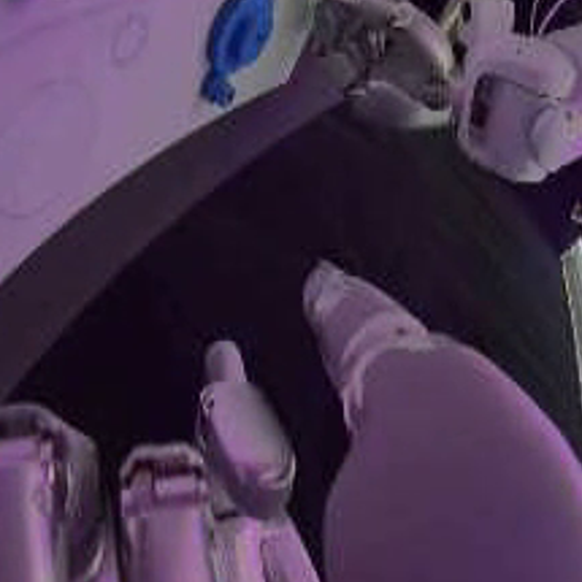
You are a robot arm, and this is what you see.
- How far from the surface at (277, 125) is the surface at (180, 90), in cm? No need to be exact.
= 28
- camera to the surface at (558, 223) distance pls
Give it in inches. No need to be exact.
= 98
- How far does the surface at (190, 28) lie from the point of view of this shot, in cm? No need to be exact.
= 21
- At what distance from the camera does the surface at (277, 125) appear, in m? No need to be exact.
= 0.51
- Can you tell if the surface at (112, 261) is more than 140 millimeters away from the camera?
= Yes.
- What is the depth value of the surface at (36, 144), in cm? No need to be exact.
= 16
